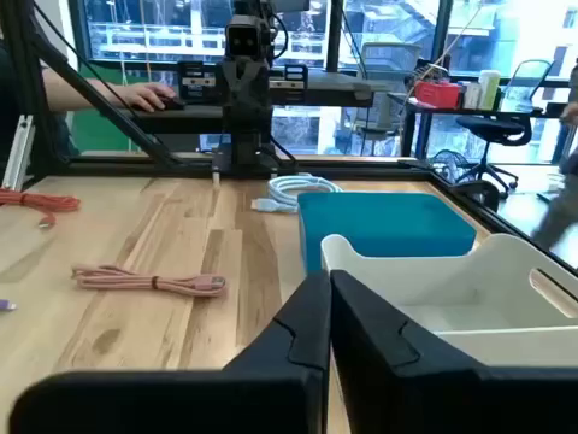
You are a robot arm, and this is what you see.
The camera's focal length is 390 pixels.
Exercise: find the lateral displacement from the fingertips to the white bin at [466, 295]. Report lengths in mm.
Close to 159 millimeters right.
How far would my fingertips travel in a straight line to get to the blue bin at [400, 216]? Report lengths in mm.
I'd put it at 419 millimeters.
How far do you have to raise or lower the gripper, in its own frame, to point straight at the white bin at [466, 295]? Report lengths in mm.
It's 153 millimeters down in the gripper's frame.
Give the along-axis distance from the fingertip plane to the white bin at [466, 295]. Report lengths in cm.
Roughly 24.1 centimeters ahead of the tips.
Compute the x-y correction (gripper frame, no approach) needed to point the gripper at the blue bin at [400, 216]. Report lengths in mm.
It's 124 millimeters right and 121 millimeters down.
